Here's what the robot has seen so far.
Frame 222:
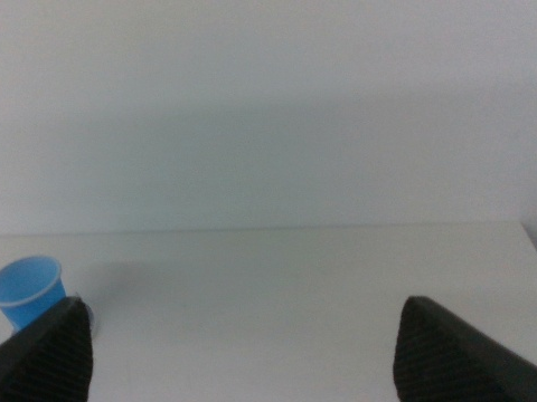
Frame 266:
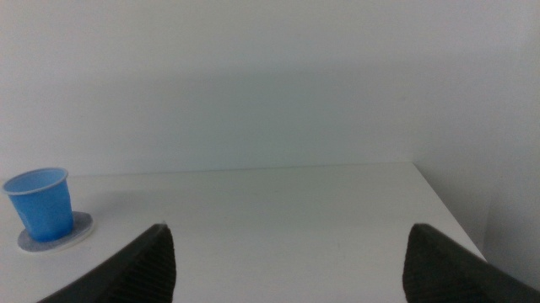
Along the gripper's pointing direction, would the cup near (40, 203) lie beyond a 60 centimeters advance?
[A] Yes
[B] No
[B]
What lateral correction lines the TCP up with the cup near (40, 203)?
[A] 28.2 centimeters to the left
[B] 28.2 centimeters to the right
[A]
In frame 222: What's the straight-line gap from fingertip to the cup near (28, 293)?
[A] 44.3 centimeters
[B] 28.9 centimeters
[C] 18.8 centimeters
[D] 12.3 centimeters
[A]
